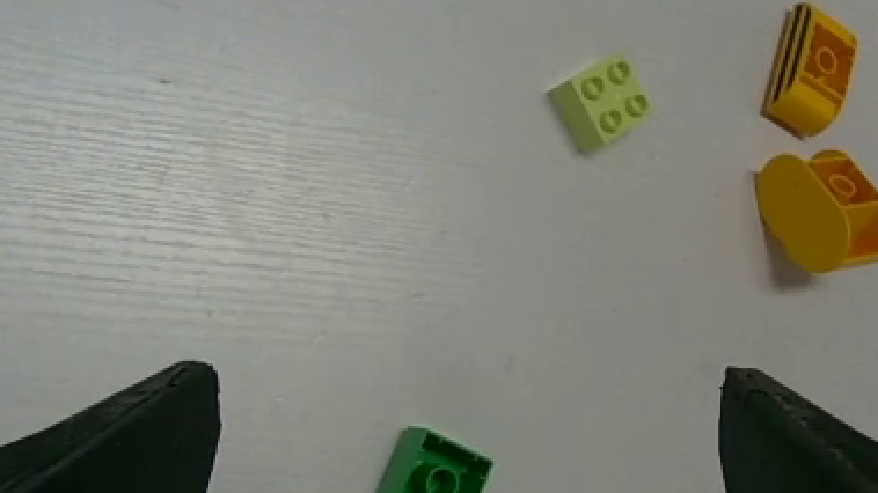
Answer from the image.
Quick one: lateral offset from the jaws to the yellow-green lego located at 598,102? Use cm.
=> Approximately 4.7 cm right.
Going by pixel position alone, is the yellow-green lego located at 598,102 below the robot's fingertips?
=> No.
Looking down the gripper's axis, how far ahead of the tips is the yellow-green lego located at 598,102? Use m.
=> Still 0.225 m.
